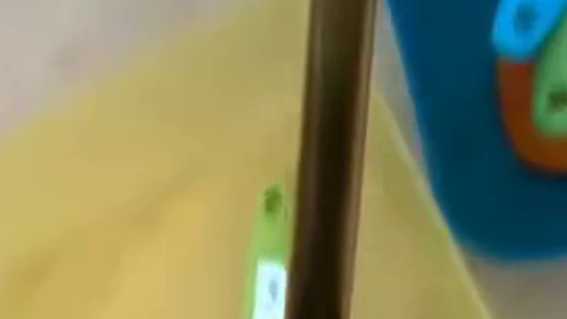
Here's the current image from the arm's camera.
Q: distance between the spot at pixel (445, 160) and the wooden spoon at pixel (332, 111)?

154 millimetres

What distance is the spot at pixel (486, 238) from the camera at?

212 millimetres

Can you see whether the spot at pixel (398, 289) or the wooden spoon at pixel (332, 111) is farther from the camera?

The spot at pixel (398, 289)

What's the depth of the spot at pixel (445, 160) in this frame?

222 millimetres

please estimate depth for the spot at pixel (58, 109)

268 millimetres

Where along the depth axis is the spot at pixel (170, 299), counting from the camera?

234 millimetres

